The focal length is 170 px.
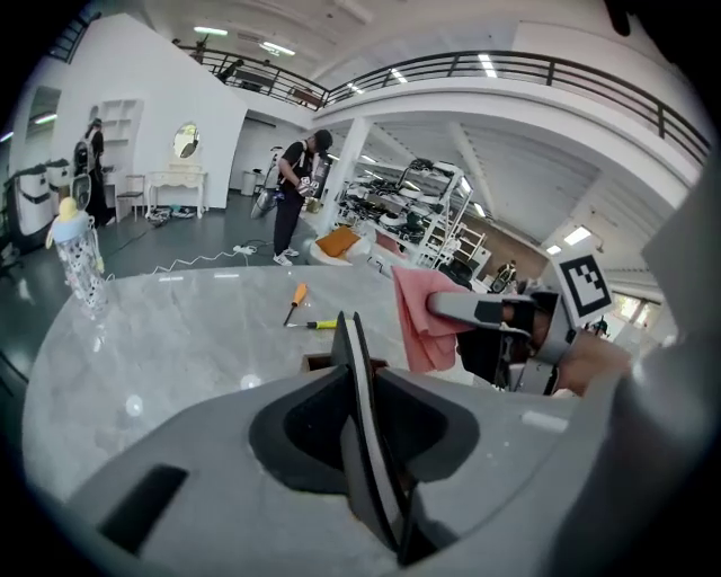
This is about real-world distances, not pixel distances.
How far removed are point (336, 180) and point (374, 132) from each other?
1584 millimetres

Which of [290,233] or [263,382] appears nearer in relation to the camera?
[263,382]

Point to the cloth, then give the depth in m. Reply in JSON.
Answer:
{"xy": [417, 321], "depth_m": 0.177}

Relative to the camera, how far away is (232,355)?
0.262m

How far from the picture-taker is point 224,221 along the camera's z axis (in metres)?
2.375

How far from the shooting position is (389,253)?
2.762 metres

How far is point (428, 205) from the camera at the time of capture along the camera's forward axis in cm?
175.3

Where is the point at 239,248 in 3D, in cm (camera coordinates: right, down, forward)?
(-153.3, -43.6, 186.0)

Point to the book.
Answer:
[320,363]

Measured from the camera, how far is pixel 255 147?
3.613 metres

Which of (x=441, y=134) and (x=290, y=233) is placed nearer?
(x=290, y=233)

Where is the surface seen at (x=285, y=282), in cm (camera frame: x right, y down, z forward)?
(-23.5, -0.2, 50.4)

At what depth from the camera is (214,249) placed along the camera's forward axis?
167.4 cm

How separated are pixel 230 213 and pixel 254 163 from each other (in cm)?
252.9

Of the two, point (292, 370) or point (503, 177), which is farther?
point (503, 177)

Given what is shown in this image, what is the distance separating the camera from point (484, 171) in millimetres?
2695

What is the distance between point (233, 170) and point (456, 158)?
5751 mm

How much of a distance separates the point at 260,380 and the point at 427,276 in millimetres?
321

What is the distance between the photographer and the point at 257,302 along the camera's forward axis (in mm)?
393
